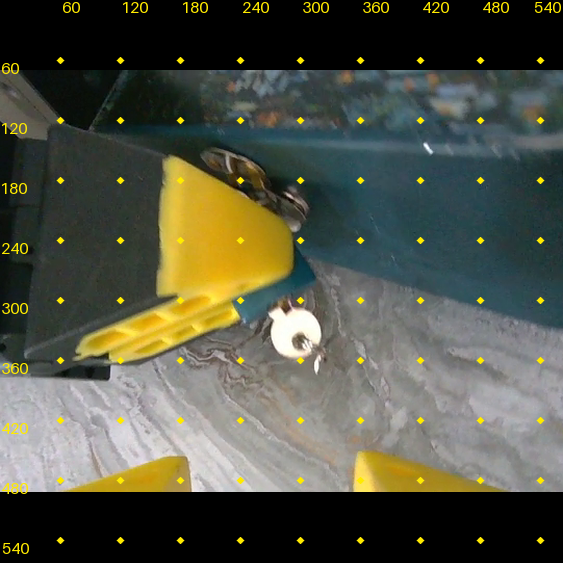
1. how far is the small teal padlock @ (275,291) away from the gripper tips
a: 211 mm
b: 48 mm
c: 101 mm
b
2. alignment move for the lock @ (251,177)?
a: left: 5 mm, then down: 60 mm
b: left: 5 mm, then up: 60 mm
b
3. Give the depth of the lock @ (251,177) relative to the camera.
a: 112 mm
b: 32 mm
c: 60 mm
a
